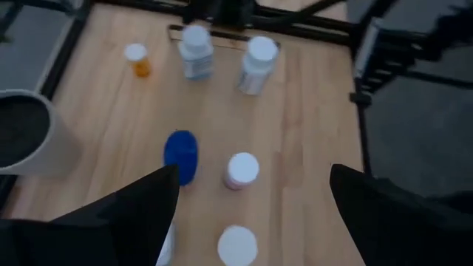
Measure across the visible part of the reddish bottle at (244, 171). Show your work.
Physical size: about 3.9 cm
Edge pixels: (227, 168), (258, 174)
Apparent size = sqrt((258 - 227)^2 + (174 - 168)^2) = 32 px
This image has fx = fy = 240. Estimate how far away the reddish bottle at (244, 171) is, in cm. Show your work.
Depth = focal length * physical size / apparent size = 240 * 3.9 / 32 = 29.2 cm
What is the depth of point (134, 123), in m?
0.53
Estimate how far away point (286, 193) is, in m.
0.52
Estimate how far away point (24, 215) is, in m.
0.43
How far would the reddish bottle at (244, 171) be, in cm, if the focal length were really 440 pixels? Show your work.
Depth = focal length * physical size / apparent size = 440 * 3.9 / 32 = 53.6 cm
